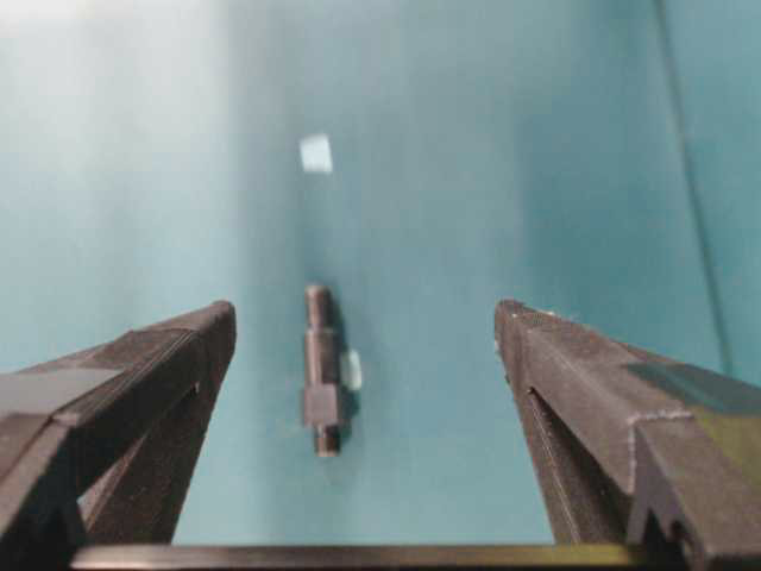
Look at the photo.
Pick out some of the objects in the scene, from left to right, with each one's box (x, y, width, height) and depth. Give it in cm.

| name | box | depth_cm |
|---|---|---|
| small white square | [300, 133, 33, 41] | 31.9 |
| brown metal shaft | [303, 284, 39, 173] | 28.9 |

